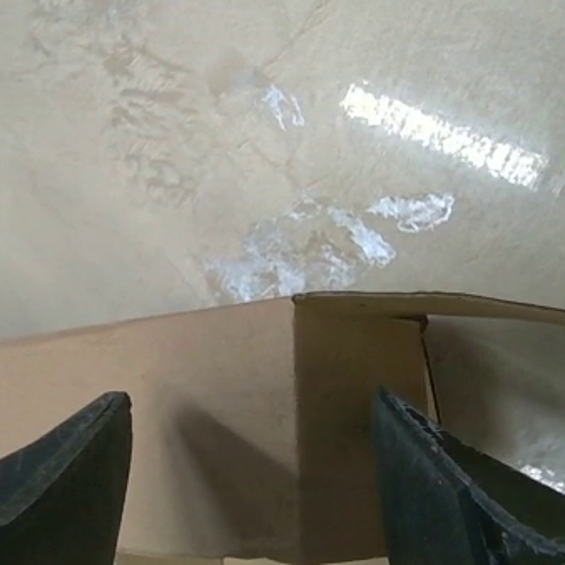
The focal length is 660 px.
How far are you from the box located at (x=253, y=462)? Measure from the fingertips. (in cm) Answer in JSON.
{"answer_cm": 1.5}

